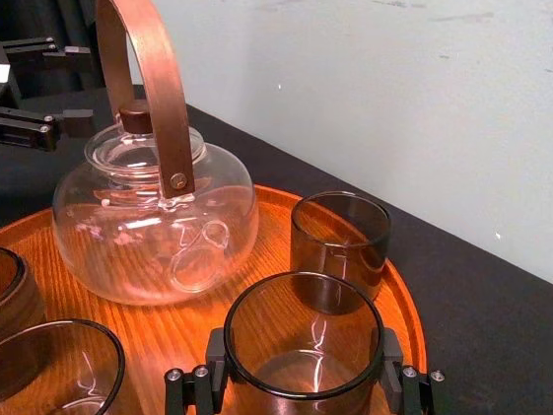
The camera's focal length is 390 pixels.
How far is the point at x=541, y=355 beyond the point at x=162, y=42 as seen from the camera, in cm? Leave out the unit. 3.3
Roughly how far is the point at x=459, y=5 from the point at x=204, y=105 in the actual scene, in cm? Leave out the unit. 44.2
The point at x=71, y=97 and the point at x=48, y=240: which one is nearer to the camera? point at x=48, y=240
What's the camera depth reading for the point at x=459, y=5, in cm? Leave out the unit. 29.6
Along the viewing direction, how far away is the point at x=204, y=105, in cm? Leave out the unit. 65.4
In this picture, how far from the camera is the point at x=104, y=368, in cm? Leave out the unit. 18.7
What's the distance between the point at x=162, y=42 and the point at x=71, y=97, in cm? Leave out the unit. 63.2
